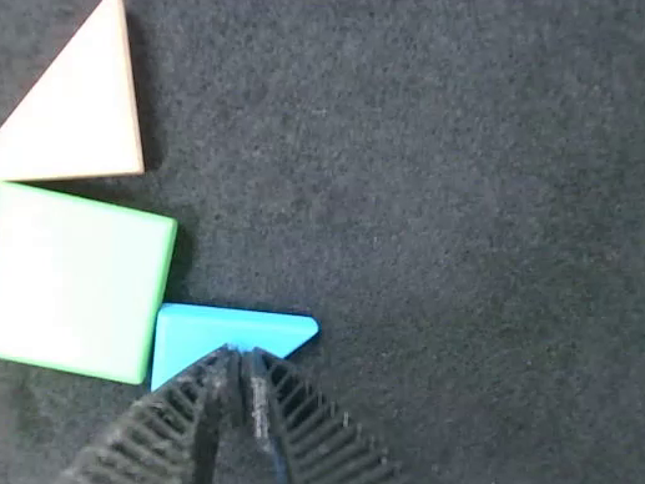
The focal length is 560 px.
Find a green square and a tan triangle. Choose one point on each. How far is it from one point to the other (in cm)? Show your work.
Green square: at (72, 278), depth ≈ 11.7 cm
Tan triangle: at (67, 115), depth ≈ 11.7 cm
Offset in the image plane ≈ 3.4 cm
Depth offset = 11.7 - 11.7 = 0.0 cm
Distance = √(offset in the image plane² + depth offset²) = √(3.4² + 0.0²) = 3.4 cm
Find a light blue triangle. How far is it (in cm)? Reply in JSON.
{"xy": [267, 331], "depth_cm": 12.6}
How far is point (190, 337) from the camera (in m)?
0.12
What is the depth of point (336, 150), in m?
0.13
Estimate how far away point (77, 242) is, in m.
0.12
